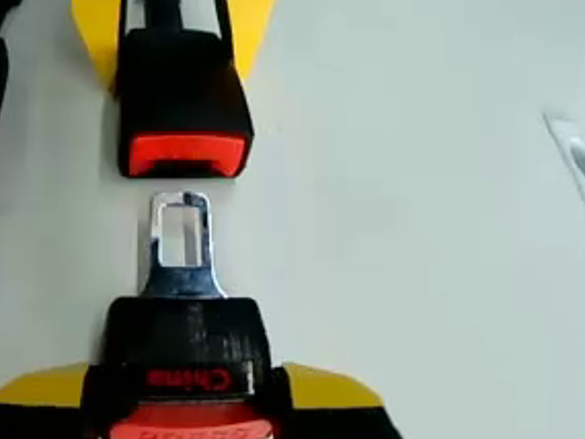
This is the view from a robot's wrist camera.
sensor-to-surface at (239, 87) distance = 7 inches
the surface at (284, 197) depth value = 7 inches
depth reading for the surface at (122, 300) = 5 inches
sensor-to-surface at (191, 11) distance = 9 inches
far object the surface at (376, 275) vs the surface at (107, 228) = the surface at (376, 275)
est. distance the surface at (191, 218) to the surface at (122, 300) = 2 inches
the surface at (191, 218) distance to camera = 6 inches
